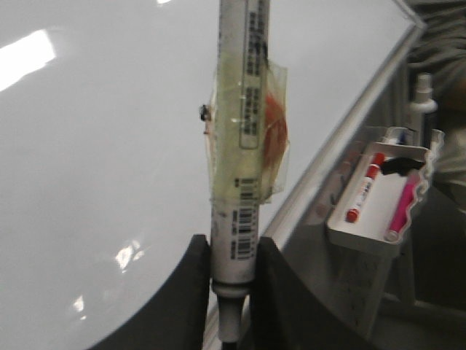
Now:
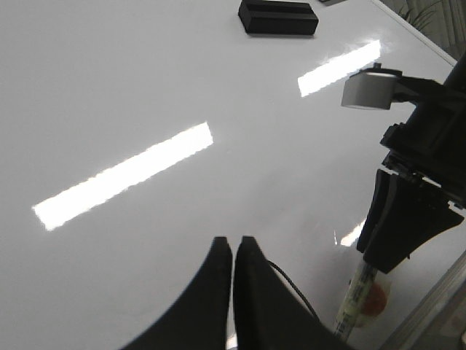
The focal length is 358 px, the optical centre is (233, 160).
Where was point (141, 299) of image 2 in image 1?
out of view
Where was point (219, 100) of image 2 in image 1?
out of view
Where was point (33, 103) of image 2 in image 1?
out of view
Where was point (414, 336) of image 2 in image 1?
[286, 231]
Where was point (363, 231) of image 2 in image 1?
moved
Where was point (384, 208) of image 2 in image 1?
moved
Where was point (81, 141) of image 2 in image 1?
out of view
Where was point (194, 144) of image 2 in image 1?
out of view
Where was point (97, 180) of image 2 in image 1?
out of view
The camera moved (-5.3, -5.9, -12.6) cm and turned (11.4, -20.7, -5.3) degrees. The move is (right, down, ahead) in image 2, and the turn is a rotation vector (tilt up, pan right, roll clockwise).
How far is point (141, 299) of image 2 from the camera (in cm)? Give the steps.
Match in image 1: out of view, so can't triangulate
Depth ≈ 30.3 cm
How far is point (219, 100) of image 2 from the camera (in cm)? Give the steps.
Match in image 1: out of view, so can't triangulate
Depth ≈ 46.2 cm
